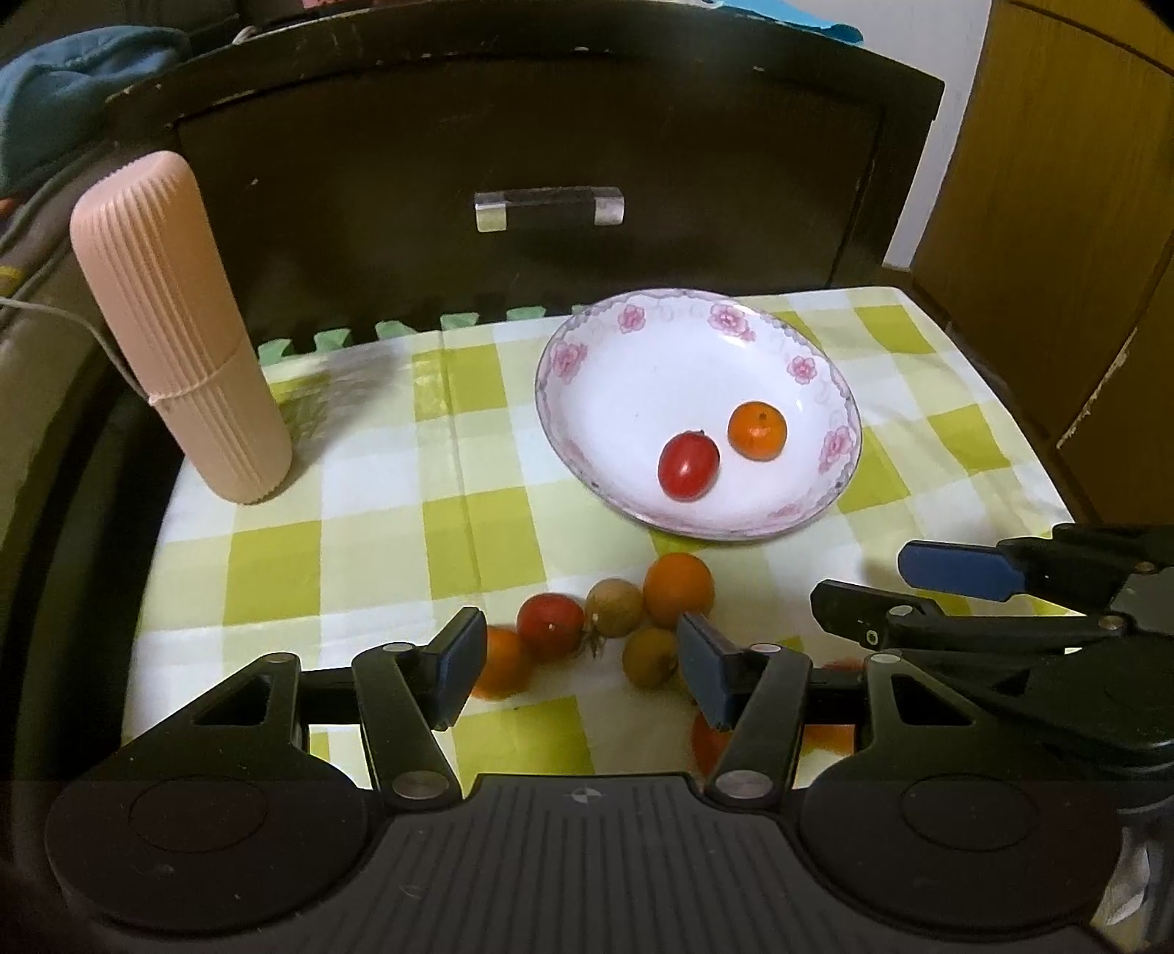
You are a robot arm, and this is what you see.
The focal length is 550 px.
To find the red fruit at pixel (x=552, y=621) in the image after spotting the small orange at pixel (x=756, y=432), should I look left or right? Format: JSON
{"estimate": "left"}
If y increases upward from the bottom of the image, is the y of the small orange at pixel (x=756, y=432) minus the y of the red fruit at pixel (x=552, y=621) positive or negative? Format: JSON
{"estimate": "positive"}
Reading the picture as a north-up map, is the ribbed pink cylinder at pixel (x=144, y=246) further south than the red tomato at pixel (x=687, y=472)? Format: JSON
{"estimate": "no"}
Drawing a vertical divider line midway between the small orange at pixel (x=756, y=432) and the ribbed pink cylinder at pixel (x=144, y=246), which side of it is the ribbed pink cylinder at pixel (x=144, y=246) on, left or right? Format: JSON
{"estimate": "left"}
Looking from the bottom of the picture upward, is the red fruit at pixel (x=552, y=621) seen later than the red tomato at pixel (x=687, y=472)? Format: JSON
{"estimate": "no"}
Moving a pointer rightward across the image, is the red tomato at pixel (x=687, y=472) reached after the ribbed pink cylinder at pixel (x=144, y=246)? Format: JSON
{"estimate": "yes"}
